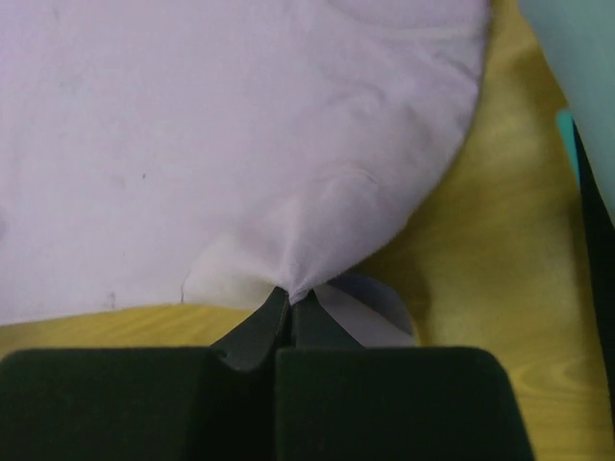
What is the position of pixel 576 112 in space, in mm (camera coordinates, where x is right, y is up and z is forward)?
(80, 36, 112)

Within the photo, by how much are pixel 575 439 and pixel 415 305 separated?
0.335 ft

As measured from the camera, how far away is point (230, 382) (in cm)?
4.4

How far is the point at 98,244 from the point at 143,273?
61 mm

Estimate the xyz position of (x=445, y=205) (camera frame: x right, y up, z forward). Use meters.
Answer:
(0.074, 0.015, 0.206)

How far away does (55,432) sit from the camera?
30 millimetres

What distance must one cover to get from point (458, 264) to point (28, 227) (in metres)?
0.438

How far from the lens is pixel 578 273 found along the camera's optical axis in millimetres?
181

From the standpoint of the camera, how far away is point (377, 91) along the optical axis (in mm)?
212

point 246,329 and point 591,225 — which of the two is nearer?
point 246,329

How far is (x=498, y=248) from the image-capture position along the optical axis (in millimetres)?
196

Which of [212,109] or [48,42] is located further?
[48,42]

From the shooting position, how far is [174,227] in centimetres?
30.6

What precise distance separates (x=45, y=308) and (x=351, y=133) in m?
0.396

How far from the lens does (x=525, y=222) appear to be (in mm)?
189

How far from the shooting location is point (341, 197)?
23.4 centimetres

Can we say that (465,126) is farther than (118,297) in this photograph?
No

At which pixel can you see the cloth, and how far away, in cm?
(241, 144), 26.1 cm
